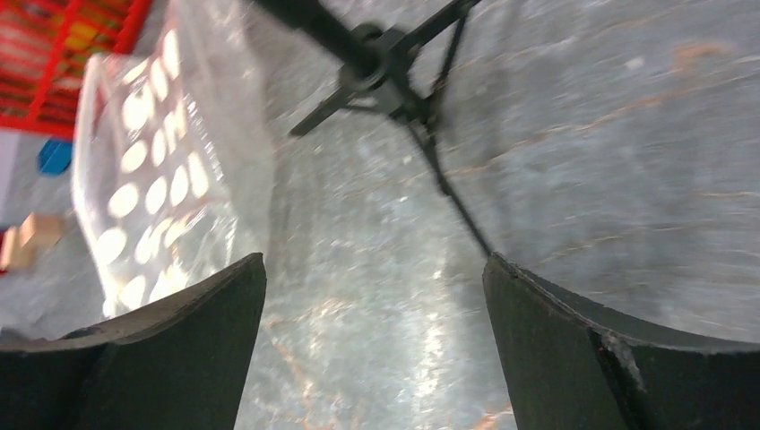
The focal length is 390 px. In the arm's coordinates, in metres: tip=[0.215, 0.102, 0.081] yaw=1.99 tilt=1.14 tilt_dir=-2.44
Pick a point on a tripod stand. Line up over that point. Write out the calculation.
Tripod stand: at (375, 51)
Spot straight below the gripper: (448, 266)
Error right in the picture ≈ 0.002 m
Error up in the picture ≈ 0.087 m
Picture right, in the arm's axes = (cos(yaw), sin(yaw)) = (cos(1.99), sin(1.99)) = (-0.407, 0.913)
Picture up, in the arm's axes = (-sin(yaw), cos(yaw)) = (-0.913, -0.407)
Move = error right × picture right + error up × picture up = 0.002 × (-0.407, 0.913) + 0.087 × (-0.913, -0.407) = (-0.080, -0.034) m
Goal = tip + move = (0.215, 0.102) + (-0.080, -0.034) = (0.135, 0.068) m
Length of the move = √((-0.080)² + (-0.034)²) = 0.087 m
Lined up before the move (within 0.02 m)? 0.087 ≥ 0.02, so no
